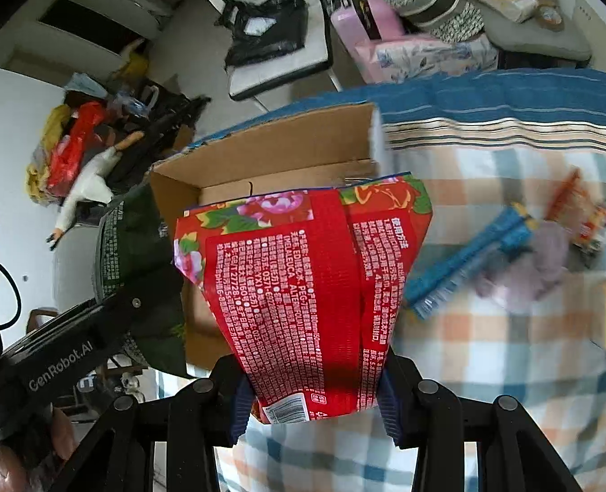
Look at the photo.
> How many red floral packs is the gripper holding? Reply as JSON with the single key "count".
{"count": 1}
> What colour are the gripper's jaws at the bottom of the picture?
The gripper's jaws are black.
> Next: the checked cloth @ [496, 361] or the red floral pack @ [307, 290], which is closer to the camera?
The red floral pack
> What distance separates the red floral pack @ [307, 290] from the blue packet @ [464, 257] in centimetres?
23.4 cm
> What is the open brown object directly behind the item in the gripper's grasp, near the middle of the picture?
A cardboard box
